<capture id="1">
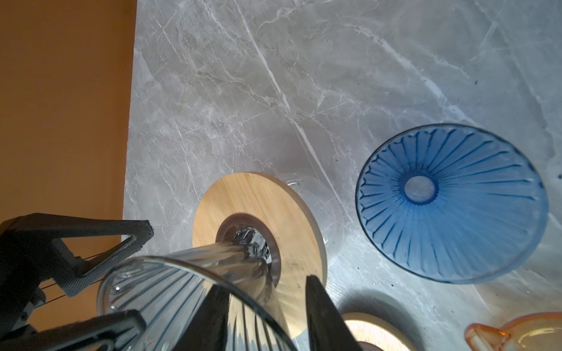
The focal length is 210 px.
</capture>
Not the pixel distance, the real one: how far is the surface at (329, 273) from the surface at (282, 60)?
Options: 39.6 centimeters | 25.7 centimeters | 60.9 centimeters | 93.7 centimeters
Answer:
25.7 centimeters
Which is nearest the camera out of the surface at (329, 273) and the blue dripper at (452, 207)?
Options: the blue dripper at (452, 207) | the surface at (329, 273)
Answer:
the blue dripper at (452, 207)
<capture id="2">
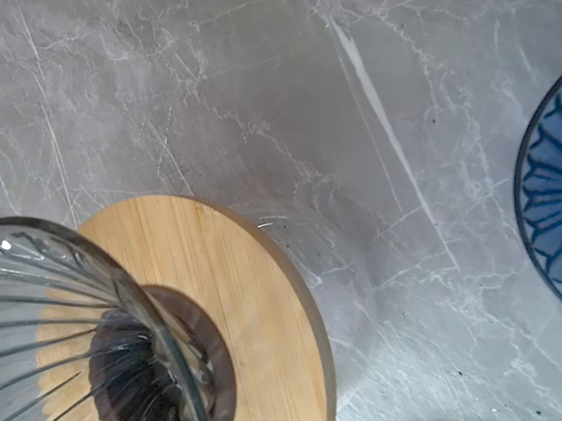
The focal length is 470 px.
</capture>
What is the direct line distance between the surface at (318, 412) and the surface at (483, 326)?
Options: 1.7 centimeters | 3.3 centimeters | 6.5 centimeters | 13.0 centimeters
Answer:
13.0 centimeters
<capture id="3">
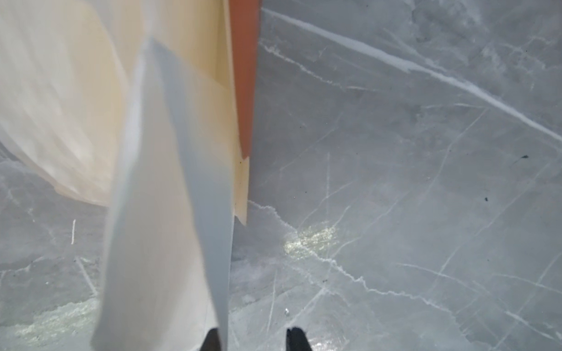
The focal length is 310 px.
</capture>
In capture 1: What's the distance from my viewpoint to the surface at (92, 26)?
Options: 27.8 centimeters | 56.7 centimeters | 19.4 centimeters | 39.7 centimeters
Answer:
39.7 centimeters
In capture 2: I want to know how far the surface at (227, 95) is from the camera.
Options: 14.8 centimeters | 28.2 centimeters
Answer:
28.2 centimeters
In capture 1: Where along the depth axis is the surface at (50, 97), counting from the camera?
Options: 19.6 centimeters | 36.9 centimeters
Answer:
36.9 centimeters
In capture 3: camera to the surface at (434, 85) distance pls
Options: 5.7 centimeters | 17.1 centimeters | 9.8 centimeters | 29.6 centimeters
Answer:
17.1 centimeters
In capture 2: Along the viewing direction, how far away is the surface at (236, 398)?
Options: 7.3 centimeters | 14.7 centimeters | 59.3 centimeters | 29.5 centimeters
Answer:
14.7 centimeters
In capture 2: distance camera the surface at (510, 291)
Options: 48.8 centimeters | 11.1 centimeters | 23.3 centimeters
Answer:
23.3 centimeters
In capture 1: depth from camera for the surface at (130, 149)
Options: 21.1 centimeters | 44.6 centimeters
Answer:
44.6 centimeters
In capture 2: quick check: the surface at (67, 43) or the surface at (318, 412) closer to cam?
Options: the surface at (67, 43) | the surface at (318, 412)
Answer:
the surface at (318, 412)
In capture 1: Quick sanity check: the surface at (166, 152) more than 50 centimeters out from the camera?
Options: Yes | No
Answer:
No
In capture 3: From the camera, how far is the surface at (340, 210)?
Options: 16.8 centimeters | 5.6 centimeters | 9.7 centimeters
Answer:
16.8 centimeters
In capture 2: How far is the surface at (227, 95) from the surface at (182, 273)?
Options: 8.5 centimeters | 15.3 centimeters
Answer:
15.3 centimeters
